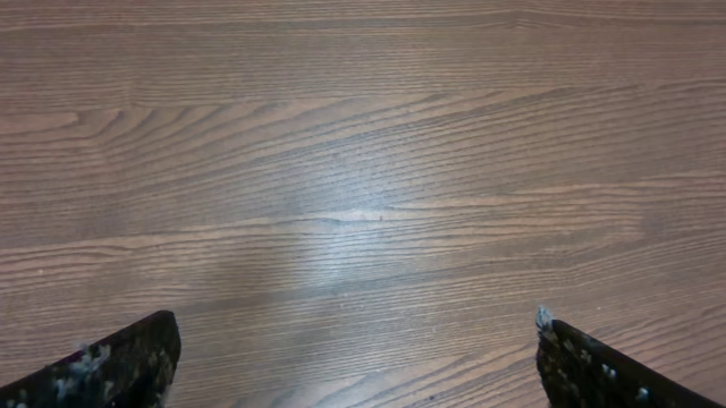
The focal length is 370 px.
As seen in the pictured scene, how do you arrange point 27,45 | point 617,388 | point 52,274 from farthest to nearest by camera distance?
point 27,45, point 52,274, point 617,388

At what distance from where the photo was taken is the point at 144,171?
0.352m

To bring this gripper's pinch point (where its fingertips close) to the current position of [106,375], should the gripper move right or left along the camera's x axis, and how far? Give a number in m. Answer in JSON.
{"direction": "left", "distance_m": 0.047}

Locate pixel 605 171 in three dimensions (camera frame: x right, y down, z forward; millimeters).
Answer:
(288, -40, 438)

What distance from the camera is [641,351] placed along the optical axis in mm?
412

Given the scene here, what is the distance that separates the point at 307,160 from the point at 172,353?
29.9 cm

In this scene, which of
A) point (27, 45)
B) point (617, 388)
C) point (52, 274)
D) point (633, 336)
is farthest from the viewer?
point (633, 336)

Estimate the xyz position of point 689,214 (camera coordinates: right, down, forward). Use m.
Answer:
(0.400, 0.012, 0.449)

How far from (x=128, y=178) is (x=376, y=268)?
10.01 inches

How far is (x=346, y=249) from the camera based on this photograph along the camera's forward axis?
0.374 meters

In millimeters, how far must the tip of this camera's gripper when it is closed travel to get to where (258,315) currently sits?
284

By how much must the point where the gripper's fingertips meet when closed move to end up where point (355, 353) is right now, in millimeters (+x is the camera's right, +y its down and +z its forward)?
(-8, 112, 266)

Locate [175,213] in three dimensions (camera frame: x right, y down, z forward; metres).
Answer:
(-0.181, 0.009, 0.351)

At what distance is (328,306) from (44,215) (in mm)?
273

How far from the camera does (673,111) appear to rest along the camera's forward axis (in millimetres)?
468

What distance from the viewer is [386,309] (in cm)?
37.2

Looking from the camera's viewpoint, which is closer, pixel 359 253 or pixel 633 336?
pixel 359 253

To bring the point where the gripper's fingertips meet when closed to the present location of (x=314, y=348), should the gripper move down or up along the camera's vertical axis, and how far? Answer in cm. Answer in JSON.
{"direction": "down", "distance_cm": 10.5}

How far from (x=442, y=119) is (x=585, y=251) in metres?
0.222

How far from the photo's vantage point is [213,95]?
373 mm

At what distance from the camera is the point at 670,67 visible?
477mm

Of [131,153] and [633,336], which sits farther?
[633,336]

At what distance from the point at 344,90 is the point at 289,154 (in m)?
0.093

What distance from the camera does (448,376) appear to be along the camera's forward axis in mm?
373

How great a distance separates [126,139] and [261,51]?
160mm

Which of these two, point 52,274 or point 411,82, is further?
point 411,82

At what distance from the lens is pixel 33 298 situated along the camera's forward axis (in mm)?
322
